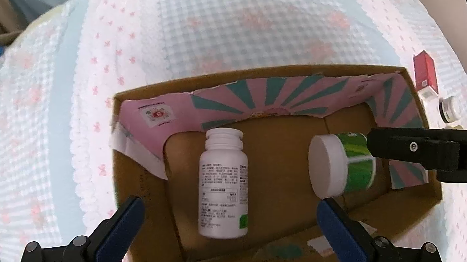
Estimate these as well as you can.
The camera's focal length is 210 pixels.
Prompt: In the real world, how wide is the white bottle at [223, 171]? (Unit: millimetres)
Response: About 44 millimetres

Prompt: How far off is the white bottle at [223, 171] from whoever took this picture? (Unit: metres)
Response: About 0.182 metres

